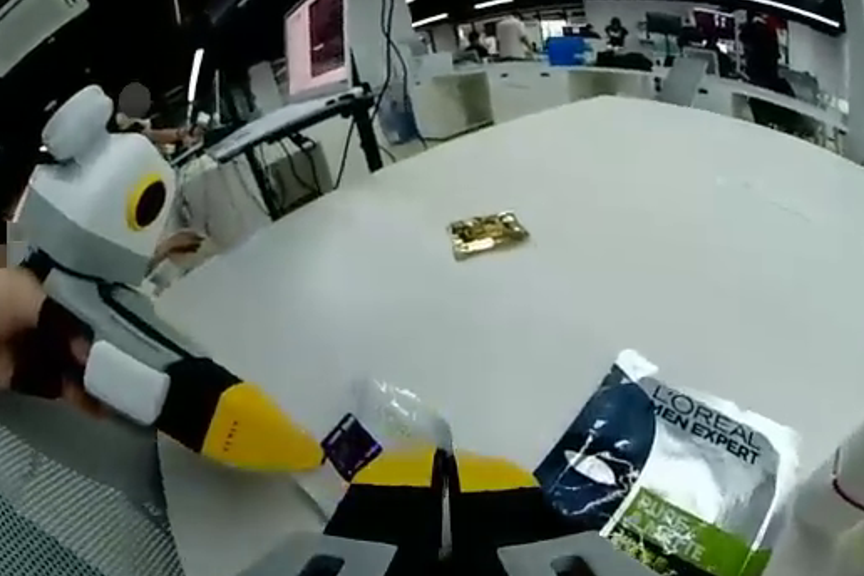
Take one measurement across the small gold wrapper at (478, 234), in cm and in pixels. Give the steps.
True span ≈ 6.2 cm
Opposite edges: (453, 241), (521, 225)
Span in pixels = √((521 − 453)² + (241 − 225)²) = 70 px
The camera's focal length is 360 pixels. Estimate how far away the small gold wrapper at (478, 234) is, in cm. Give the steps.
Depth = focal length × true span ÷ span in pixels = 360 × 6.2 ÷ 70 = 31.9 cm
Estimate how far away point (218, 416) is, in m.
0.099
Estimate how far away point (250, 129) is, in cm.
52.0
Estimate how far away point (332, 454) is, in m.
0.136
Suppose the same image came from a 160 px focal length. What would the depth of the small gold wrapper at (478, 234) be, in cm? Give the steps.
Depth = focal length × true span ÷ span in pixels = 160 × 6.2 ÷ 70 = 14.2 cm
